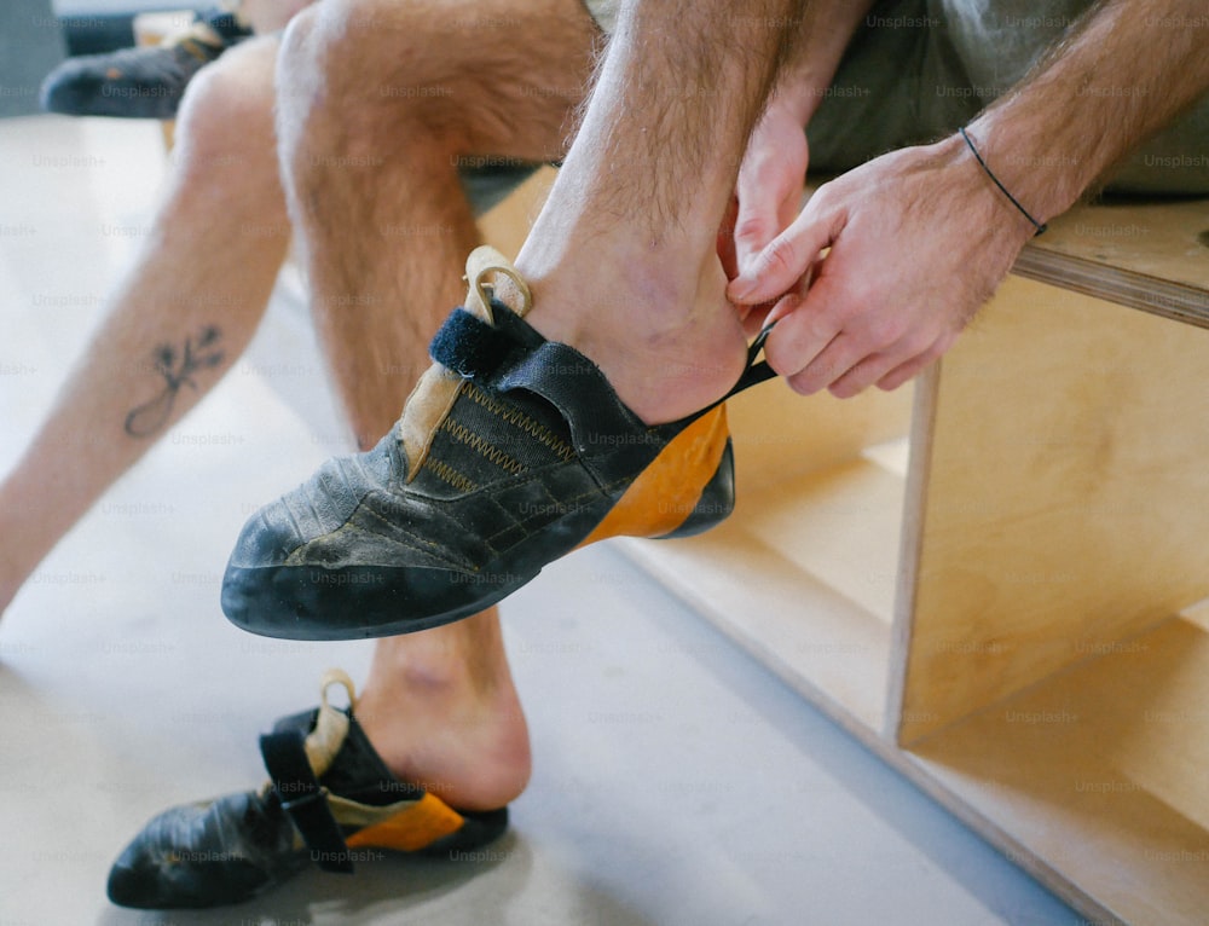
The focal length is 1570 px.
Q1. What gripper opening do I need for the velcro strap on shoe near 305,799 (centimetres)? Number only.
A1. 2.7

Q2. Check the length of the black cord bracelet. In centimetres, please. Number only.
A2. 6.3

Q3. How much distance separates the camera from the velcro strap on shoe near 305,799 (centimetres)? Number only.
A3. 89.6

